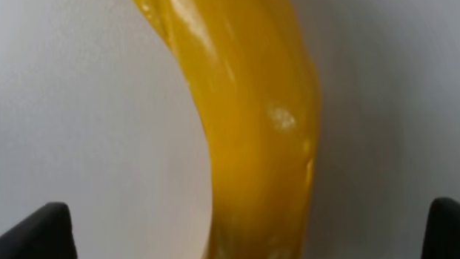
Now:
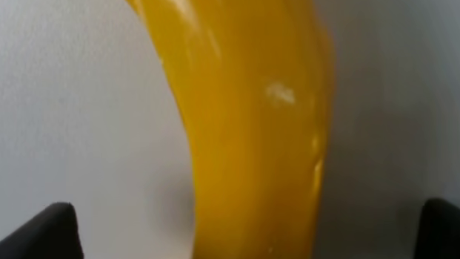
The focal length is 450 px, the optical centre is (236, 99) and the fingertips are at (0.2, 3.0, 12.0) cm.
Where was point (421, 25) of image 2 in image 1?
[388, 53]
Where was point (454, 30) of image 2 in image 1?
[414, 57]
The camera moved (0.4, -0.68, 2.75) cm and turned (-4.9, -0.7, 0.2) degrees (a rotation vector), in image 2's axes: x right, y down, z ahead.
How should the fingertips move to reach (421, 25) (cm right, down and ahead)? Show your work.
Match in image 1: (388, 53)
Lens distortion: small
Without the rotation = (388, 53) rotated by (4.9, 0.7, -0.2) degrees = (396, 13)
Parallax in x = 396 - 421 = -25 px
Pixels from centre = 396 - 236 = 160 px
Depth = (focal length × move right - pixels from centre × move ahead) / parallax = (450 × 0.4 - 160 × 2.75) / (-25) = (180 - 440) / (-25) = -260 / (-25) = 10.4 cm
Right of the camera = (x - centre x) × depth / focal length = (421 - 236) × 10.4 / 450 = 4.3 cm
Down from the camera = (y - centre y) × depth / focal length = (25 - 99) × 10.4 / 450 = -1.7 cm
Offset = (right, down, depth) - fingertips = (4.3, -1.7, 10.4) - (0.2, 3.0, 12.0) = (4.1, -4.7, -1.6) cm
Is that point where the fingertips would close? no
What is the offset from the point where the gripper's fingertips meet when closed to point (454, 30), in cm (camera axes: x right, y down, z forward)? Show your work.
Match in image 1: (414, 57)
Lens distortion: small
Without the rotation = (414, 57) rotated by (4.9, 0.7, -0.2) degrees = (422, 17)
Parallax in x = 422 - 454 = -32 px
Pixels from centre = 422 - 236 = 186 px
Depth = (focal length × move right - pixels from centre × move ahead) / parallax = (450 × 0.4 - 186 × 2.75) / (-32) = (180 - 511.5) / (-32) = -331.5 / (-32) = 10.4 cm
Right of the camera = (x - centre x) × depth / focal length = (454 - 236) × 10.4 / 450 = 5.0 cm
Down from the camera = (y - centre y) × depth / focal length = (30 - 99) × 10.4 / 450 = -1.6 cm
Offset = (right, down, depth) - fingertips = (5.0, -1.6, 10.4) - (0.2, 3.0, 12.0) = (4.8, -4.6, -1.6) cm
Is that point where the fingertips would close? no
